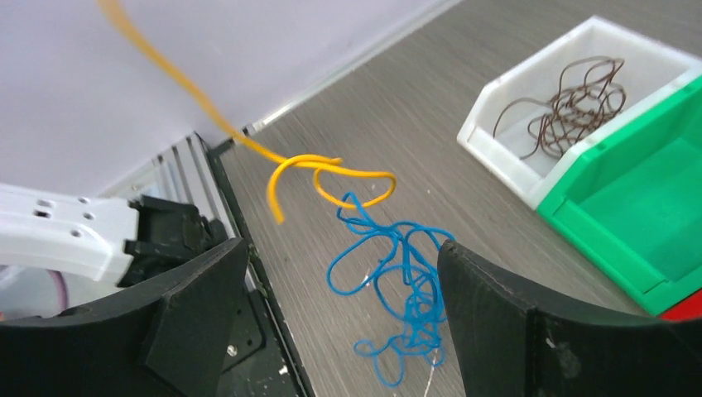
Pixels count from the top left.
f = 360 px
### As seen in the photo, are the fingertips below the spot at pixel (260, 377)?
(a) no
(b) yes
a

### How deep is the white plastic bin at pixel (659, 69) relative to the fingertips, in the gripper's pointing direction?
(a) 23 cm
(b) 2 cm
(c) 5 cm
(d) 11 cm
a

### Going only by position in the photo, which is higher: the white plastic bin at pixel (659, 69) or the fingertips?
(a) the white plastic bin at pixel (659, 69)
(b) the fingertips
a

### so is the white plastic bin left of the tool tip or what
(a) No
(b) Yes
a

